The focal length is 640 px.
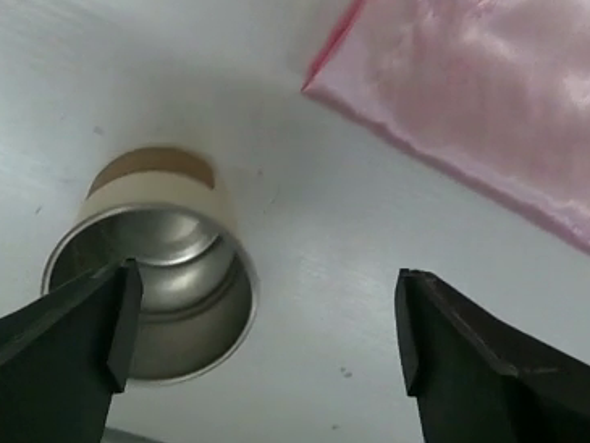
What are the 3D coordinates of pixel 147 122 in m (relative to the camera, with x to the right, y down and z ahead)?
(-0.067, -0.045, 0.288)

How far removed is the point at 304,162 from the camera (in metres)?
0.31

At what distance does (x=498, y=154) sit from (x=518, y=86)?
3.3 centimetres

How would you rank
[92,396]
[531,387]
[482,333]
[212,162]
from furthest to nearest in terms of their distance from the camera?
[212,162] → [92,396] → [482,333] → [531,387]

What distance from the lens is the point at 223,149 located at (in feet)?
0.98

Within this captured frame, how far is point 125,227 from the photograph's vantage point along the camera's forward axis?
304mm

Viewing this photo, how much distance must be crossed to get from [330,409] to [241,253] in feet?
0.59

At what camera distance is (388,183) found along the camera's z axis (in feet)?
1.04

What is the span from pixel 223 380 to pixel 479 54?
0.712ft

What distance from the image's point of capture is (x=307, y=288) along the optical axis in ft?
1.11

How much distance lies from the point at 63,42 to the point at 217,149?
0.08 meters

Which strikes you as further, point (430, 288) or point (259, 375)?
point (259, 375)

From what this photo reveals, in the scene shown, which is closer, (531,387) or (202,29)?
(531,387)

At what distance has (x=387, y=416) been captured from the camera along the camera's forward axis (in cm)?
38.4

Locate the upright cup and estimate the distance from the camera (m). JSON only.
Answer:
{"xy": [160, 261], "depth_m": 0.316}

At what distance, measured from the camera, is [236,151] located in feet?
0.98

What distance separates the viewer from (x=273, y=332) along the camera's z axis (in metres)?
0.35

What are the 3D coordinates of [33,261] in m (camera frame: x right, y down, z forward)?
(-0.128, 0.019, 0.309)
